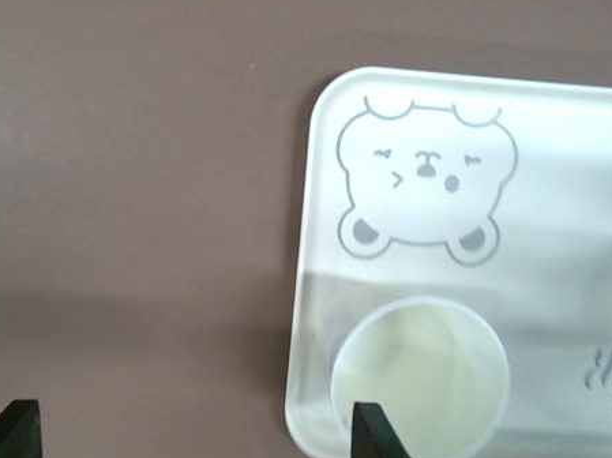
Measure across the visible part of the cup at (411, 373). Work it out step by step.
Actual size ≈ 9.9 cm
Edges: (340, 350), (504, 404)
Apparent size = sqrt((504 - 340)^2 + (404 - 350)^2) = 173 px
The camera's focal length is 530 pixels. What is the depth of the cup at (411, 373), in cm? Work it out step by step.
Depth = focal length * actual size / apparent size = 530 * 9.9 / 173 = 30.3 cm
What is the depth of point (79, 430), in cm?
30.5
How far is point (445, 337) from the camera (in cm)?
30.3
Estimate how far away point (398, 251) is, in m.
0.298
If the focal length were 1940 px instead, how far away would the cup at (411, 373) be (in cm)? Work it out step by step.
Depth = focal length * actual size / apparent size = 1940 * 9.9 / 173 = 111.0 cm
